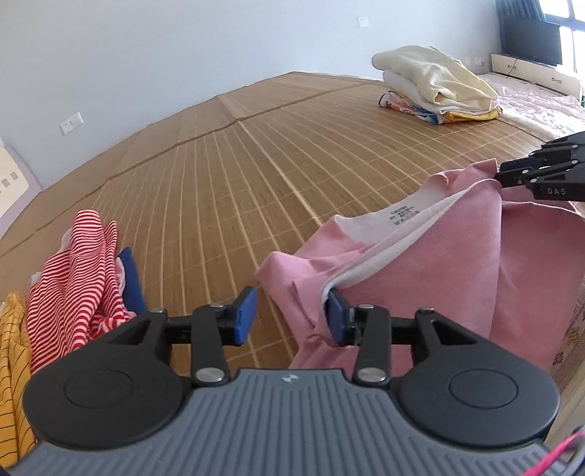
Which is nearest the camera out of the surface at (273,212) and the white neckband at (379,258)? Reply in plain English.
Of the surface at (273,212) and the white neckband at (379,258), nearest the camera position is the white neckband at (379,258).
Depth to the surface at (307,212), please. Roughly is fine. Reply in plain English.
In this image, the depth of the surface at (307,212) is roughly 33 centimetres.
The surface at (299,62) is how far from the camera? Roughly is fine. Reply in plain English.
The camera sees the surface at (299,62) at a depth of 154 centimetres.
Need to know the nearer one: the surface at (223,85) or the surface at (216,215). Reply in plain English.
Between the surface at (223,85) and the surface at (216,215), the one that comes first in depth is the surface at (216,215).
